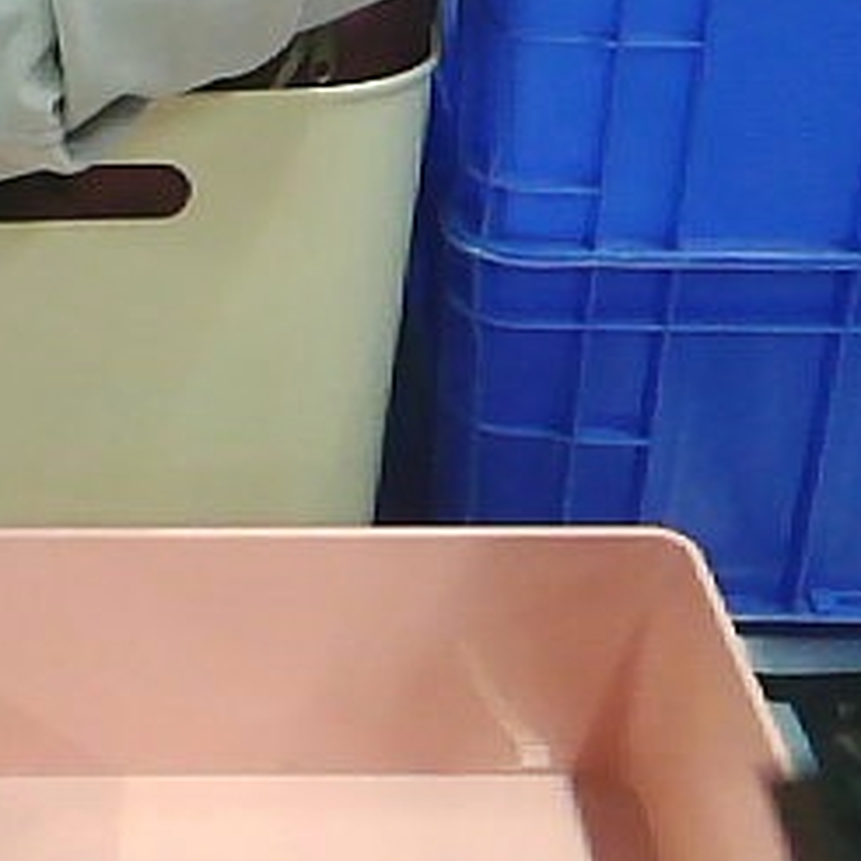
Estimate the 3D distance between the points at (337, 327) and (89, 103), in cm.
17.3
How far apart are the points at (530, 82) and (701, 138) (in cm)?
6.4
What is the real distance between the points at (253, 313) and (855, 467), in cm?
24.5
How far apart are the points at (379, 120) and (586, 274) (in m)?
0.095
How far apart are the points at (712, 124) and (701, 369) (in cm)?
9.8
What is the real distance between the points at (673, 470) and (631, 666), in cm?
9.9
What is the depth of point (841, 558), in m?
0.688
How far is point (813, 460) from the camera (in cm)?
66.2
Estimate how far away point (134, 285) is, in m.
0.610
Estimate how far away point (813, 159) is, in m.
0.608
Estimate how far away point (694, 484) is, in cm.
66.7
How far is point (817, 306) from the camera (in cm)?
63.1
